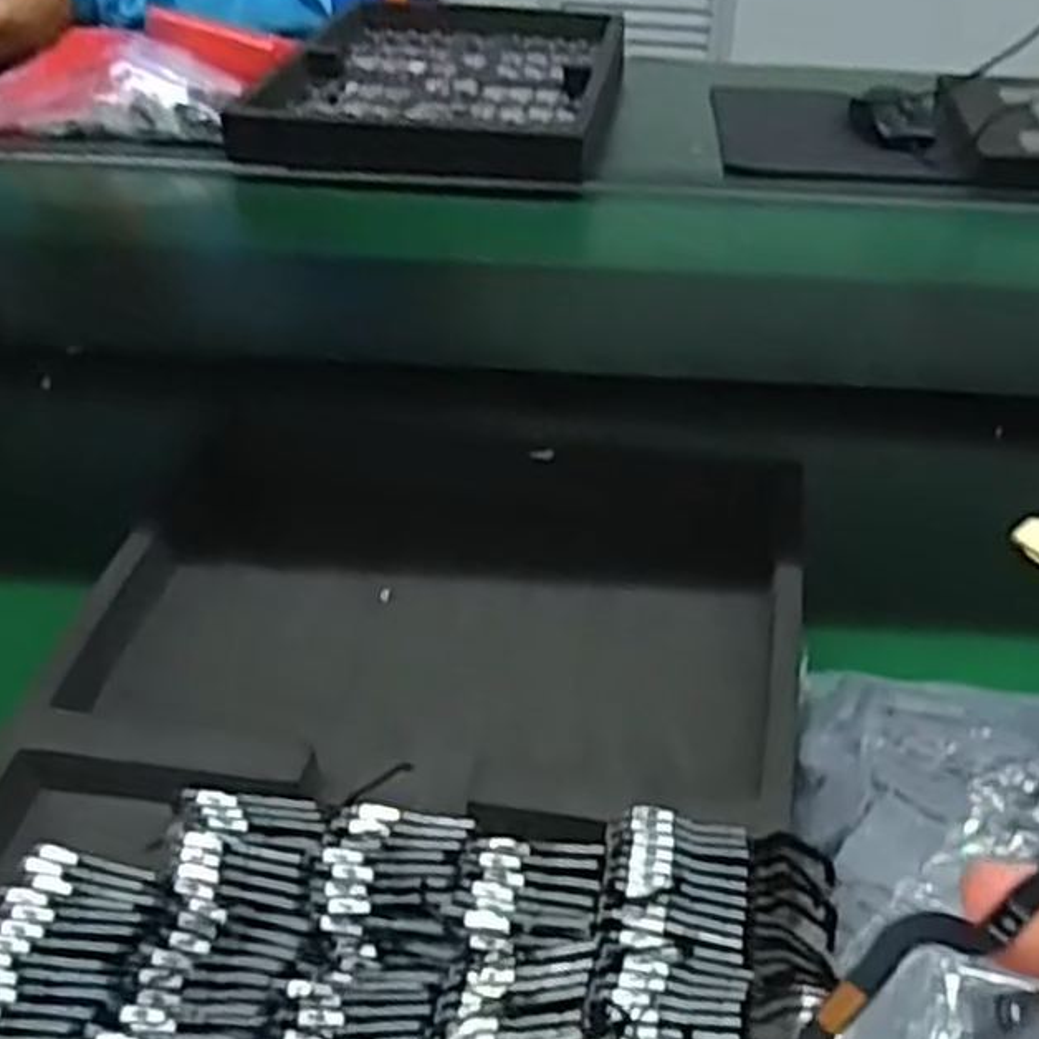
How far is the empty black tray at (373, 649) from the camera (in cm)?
51.1
